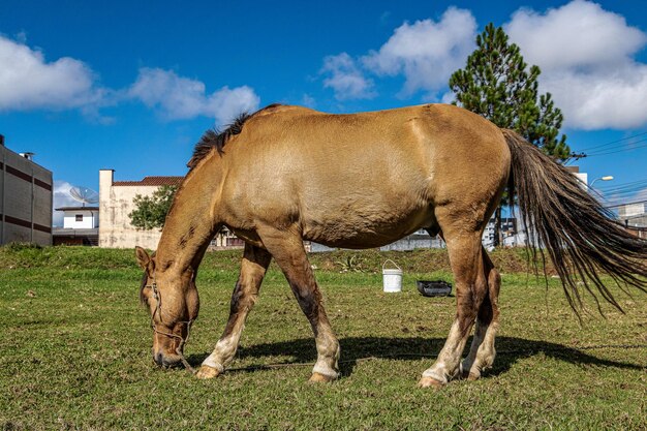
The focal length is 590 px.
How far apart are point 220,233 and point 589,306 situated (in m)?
9.29

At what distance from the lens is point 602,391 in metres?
4.90

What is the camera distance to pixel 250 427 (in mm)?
3807

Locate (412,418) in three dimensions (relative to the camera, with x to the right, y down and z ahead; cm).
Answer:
(60, 136, 395)

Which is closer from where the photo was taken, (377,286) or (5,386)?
(5,386)

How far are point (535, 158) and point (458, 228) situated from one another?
4.03 ft

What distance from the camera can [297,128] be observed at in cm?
567

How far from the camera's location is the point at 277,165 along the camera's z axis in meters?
5.45

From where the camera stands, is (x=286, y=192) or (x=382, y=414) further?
(x=286, y=192)

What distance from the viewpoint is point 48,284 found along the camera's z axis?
17.3 meters

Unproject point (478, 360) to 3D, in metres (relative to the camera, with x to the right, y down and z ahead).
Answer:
(1.48, 1.39, 5.66)

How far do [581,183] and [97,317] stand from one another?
8.10 metres

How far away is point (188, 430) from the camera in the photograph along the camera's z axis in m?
3.80

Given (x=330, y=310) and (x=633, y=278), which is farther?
(x=330, y=310)

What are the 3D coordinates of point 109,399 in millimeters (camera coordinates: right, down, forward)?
(-1701, 1459, 4680)

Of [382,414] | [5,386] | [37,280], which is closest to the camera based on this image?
[382,414]

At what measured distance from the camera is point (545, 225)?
5.73m

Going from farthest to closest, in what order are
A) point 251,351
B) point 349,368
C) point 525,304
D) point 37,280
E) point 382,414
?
point 37,280
point 525,304
point 251,351
point 349,368
point 382,414

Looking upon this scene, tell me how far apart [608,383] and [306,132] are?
3.53 metres

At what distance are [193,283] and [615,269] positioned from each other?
4127 mm

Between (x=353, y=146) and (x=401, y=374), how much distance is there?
2.20m

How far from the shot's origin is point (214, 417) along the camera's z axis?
4082 millimetres

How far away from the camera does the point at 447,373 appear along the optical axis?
5125mm
